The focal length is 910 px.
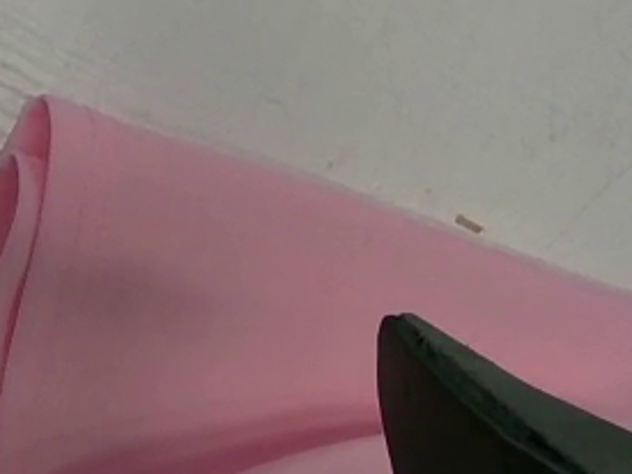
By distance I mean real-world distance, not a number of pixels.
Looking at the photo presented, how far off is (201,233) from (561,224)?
122mm

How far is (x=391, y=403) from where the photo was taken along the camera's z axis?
0.473 feet

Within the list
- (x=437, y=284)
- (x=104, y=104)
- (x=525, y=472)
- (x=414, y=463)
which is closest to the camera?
(x=525, y=472)

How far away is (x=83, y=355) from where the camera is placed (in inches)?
9.01

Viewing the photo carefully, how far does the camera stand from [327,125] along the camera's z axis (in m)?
0.26

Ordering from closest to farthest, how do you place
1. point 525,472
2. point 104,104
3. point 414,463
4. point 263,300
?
point 525,472 < point 414,463 < point 104,104 < point 263,300

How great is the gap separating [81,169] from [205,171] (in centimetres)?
3.4

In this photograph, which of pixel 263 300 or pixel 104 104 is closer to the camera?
pixel 104 104

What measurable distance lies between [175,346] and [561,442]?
0.523ft

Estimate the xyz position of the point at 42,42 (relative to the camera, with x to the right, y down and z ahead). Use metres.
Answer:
(-0.068, -0.048, 0.217)

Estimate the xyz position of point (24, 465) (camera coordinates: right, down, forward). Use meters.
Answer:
(-0.075, 0.059, 0.224)

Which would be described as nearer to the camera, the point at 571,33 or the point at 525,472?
the point at 525,472

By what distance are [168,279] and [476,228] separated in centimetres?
9.9

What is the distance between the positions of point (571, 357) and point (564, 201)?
0.05 m

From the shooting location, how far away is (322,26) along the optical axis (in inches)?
9.96

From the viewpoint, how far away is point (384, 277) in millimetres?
269

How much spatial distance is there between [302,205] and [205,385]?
5.6cm

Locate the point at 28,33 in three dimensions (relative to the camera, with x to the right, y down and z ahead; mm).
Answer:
(-71, -50, 215)

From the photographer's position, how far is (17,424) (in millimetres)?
223

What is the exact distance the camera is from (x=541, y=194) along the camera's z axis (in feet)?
0.97

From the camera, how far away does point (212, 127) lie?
24.0cm

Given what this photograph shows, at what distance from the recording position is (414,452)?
0.13 meters

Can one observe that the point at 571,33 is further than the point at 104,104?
Yes
